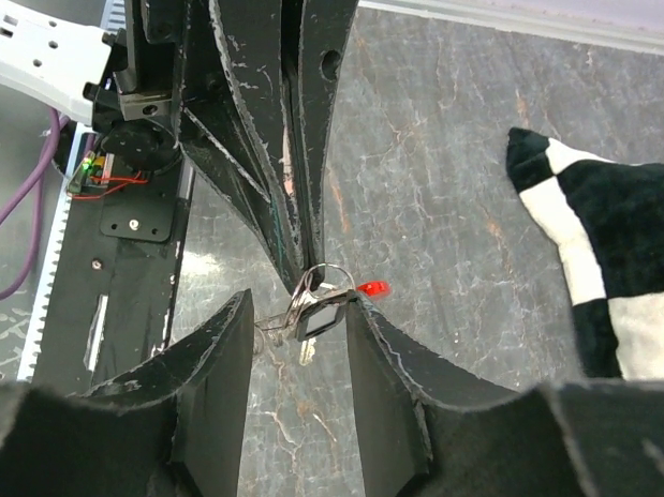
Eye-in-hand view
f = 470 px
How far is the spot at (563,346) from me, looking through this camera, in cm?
Close to 51 cm.
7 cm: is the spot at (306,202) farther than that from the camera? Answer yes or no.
yes
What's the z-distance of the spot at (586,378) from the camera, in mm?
Somewhere near 504 mm.
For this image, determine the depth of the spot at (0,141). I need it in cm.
About 45 cm.
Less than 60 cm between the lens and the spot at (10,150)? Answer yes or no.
yes
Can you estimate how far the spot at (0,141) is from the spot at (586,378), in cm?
That's roughly 66 cm.
